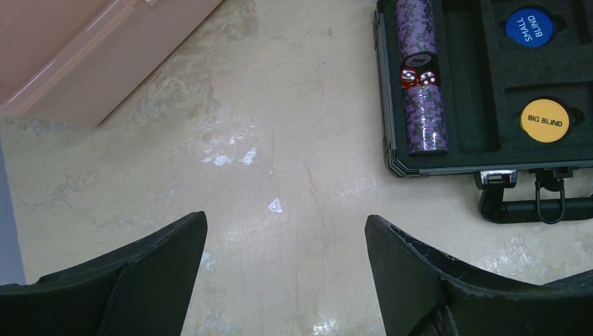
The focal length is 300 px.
So how far is the blue disc seen at (529, 26) from the orange disc seen at (545, 121) (m)? Format: JSON
=> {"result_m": 0.11}
Does the orange disc seen at (545, 121) measure wider than 0.02 m across? Format: JSON
=> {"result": true}
Give the depth of the blue disc seen at (529, 26) relative to the camera. I need it in m. Format: JSON
=> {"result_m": 0.34}
